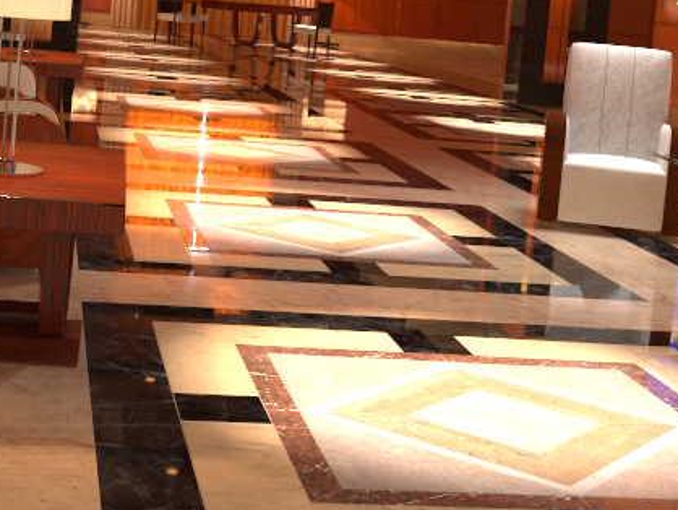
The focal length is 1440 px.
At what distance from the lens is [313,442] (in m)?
3.75

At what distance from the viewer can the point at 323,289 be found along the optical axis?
5.56 meters

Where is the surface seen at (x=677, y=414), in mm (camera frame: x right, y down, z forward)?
(988, 459, 4358)

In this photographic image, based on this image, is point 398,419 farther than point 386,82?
No

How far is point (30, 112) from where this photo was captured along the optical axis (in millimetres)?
5144

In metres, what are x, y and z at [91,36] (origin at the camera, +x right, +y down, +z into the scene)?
(-3.87, -3.39, 22.13)

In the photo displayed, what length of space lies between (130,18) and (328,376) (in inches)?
895

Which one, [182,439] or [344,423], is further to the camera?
[344,423]

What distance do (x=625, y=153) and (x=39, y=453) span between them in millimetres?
5003

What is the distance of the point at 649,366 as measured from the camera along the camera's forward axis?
4901 mm

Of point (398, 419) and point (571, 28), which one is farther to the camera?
point (571, 28)

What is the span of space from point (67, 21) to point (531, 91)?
522cm

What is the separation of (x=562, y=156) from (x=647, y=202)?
0.49 meters

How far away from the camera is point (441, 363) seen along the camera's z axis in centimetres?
467

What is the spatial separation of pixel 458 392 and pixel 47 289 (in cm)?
125

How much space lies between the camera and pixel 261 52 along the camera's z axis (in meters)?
22.0

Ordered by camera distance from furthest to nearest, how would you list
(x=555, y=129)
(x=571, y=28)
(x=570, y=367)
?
(x=571, y=28)
(x=555, y=129)
(x=570, y=367)

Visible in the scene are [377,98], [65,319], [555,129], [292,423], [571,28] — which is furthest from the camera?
[571,28]

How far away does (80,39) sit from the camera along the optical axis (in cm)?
2094

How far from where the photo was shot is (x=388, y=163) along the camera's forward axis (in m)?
9.68

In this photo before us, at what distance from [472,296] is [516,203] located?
2731 mm

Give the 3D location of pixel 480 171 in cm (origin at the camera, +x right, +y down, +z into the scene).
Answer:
(95, -56, 973)

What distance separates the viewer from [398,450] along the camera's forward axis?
3764 mm
